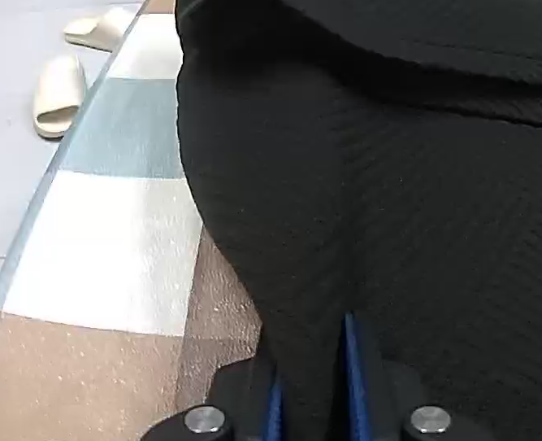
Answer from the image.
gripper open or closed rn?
The gripper looks open, with its two jaws apart at the bottom of the view.
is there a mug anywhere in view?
No, there's no mug in view.
Estimate the distance from the camera to the checked tablecloth located at (119,236).
about 193 mm
how far between the checked tablecloth located at (119,236) and the spot at (477,373)
about 139 mm
Given 100 mm, is the spot at (177,201) nearer the camera than that? Yes or no?
no
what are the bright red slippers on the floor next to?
they're cream, not red; beside the checked surface
